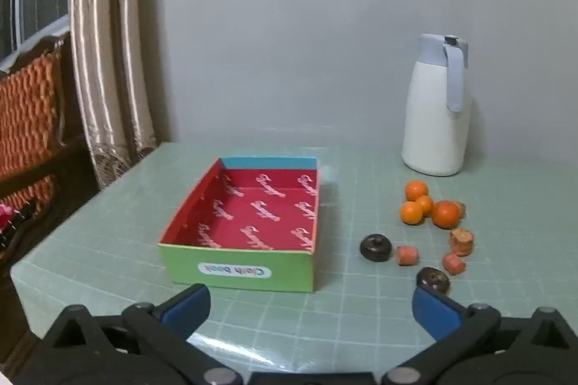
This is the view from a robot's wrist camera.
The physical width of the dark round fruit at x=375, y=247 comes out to 3.5 centimeters.
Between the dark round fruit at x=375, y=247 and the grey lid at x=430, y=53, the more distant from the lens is the grey lid.
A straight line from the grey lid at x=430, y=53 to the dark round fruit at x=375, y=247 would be 32.9 centimeters long.
